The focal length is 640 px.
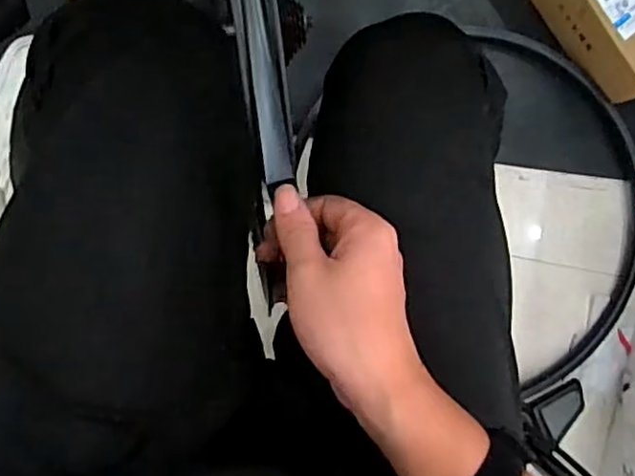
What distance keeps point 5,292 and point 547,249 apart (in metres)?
0.811

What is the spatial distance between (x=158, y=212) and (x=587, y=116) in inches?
30.84

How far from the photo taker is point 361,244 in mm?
349

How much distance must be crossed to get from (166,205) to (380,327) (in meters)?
0.169

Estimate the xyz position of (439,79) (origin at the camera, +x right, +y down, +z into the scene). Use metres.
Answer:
(0.090, -0.117, 0.460)

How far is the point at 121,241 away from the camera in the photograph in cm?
41.4

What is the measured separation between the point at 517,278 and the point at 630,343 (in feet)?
0.664

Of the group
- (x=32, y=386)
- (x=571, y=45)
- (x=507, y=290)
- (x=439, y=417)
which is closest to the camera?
(x=439, y=417)

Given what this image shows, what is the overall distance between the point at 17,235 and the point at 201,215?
4.91 inches

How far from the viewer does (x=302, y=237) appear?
1.167 feet

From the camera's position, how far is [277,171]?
382mm

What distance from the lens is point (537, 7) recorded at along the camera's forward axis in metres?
0.937

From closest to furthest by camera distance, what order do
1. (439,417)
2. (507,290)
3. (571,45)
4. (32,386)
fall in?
1. (439,417)
2. (32,386)
3. (507,290)
4. (571,45)

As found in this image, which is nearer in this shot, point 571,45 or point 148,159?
point 148,159

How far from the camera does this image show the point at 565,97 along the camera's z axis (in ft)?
3.190

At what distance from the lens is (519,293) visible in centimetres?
101.3

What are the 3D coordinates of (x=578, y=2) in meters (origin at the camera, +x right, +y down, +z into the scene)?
(0.369, -0.334, 0.863)

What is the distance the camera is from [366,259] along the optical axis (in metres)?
0.340

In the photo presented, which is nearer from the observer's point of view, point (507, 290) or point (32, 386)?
point (32, 386)

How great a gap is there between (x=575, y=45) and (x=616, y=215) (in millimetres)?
273

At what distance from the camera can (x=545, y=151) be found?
3.284 feet

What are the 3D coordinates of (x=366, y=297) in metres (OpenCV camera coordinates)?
(0.025, 0.030, 0.329)

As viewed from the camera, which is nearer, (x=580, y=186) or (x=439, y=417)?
(x=439, y=417)
